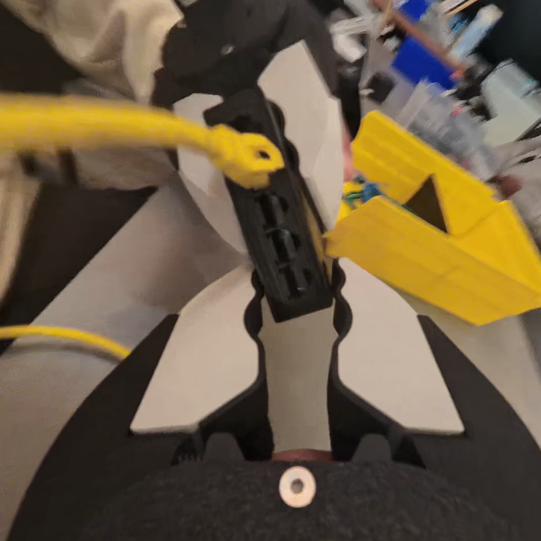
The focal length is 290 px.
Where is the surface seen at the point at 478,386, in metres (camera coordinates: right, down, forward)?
(0.051, 0.028, 0.065)

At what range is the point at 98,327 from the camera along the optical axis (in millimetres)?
214

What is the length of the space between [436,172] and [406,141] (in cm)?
7.3

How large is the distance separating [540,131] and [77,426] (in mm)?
1924

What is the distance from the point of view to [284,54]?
0.142 meters

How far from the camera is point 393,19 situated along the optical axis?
4.727 feet

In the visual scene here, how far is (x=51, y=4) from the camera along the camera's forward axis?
28.3cm

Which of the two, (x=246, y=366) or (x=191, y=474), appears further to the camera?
(x=246, y=366)

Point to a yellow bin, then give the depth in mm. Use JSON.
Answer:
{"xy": [442, 249], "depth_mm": 298}

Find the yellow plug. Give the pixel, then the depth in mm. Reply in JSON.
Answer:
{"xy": [250, 159], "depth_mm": 97}

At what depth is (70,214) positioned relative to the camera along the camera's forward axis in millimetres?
329

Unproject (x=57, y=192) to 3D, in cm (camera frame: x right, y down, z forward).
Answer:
(-22.3, -8.1, 34.4)

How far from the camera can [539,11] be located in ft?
8.130

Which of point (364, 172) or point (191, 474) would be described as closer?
point (191, 474)

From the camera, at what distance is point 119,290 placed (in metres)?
0.235

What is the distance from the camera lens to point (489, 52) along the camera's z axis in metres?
2.746

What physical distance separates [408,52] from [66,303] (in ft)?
5.040

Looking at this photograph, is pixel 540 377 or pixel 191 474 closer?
pixel 191 474

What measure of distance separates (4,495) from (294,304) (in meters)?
0.175
